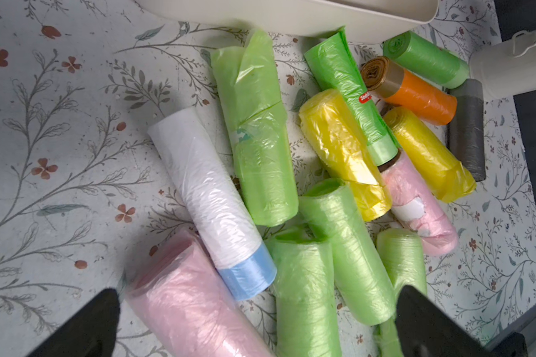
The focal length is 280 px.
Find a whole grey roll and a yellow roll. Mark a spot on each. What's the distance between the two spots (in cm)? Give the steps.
Whole grey roll: pixel (465, 128), depth ≈ 41.5 cm
Yellow roll: pixel (329, 126), depth ≈ 27.6 cm
Gap in the image plane ≈ 23.8 cm
Depth gap = 41.5 − 27.6 = 13.9 cm
Straight-line distance = √(gap in the image plane² + depth gap²) = √(23.8² + 13.9²) = 27.6 cm
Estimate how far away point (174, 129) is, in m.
0.201
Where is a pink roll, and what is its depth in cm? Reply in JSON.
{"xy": [179, 297], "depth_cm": 18.8}
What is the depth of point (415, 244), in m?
0.306
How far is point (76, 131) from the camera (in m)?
0.211
